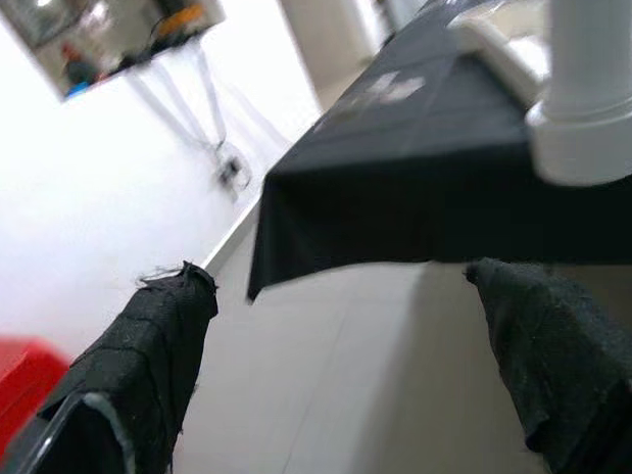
how far away is the surface at 129,376 from the camera in this shot
Give it in centimetres. A rough figure will do. 6
The surface at 112,378 and the surface at 605,166: which one is nearer to the camera? surface at 112,378
Work out how much farther the surface at 627,121 lies from the camera than the surface at 179,352 does. Give it in centimetres. A rough figure will do. 10
